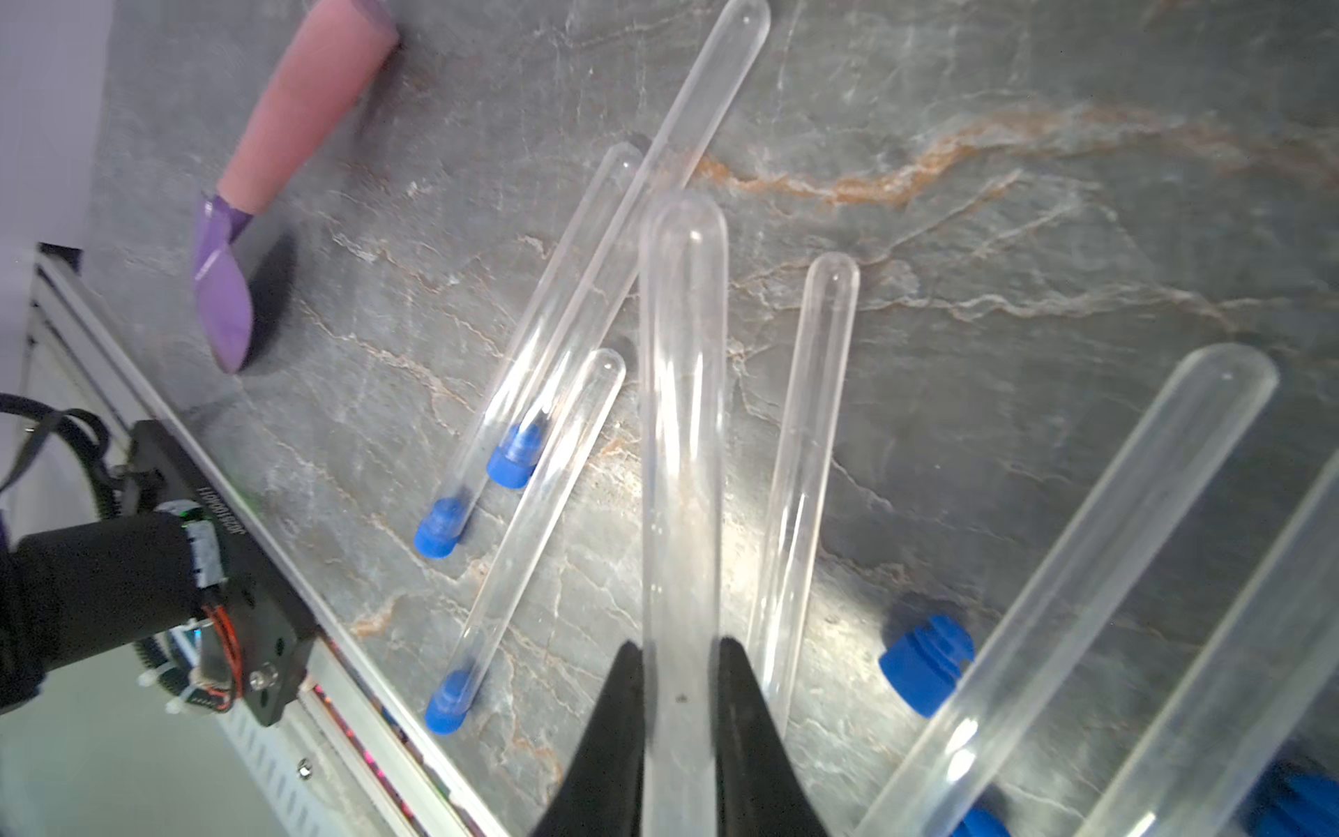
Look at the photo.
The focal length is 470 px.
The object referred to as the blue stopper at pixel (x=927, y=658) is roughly 0.021 meters long.
